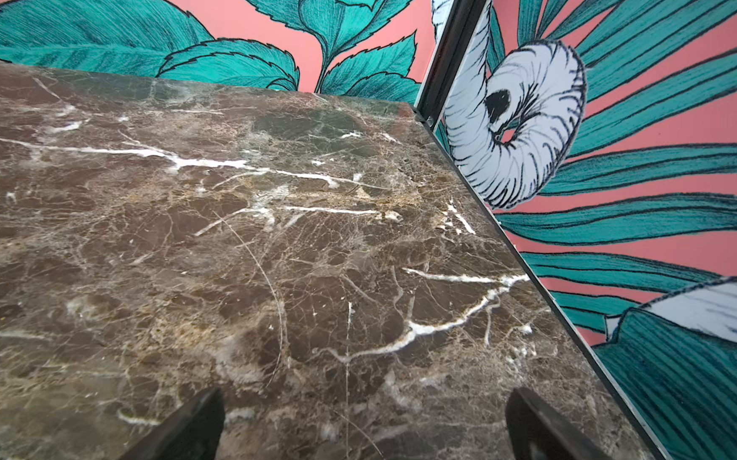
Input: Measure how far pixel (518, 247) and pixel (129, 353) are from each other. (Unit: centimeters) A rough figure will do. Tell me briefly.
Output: 37cm
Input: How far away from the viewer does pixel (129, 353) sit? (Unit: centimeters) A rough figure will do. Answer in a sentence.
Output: I'd say 14cm.
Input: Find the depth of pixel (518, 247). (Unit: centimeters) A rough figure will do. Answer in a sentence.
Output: It's 34cm away.
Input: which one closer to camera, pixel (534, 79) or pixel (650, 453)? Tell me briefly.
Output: Pixel (650, 453).
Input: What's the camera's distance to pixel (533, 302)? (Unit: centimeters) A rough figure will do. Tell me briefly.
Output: About 23cm.
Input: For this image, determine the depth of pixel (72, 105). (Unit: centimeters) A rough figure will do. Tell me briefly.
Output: 26cm or so.
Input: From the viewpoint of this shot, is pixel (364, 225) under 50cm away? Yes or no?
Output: yes
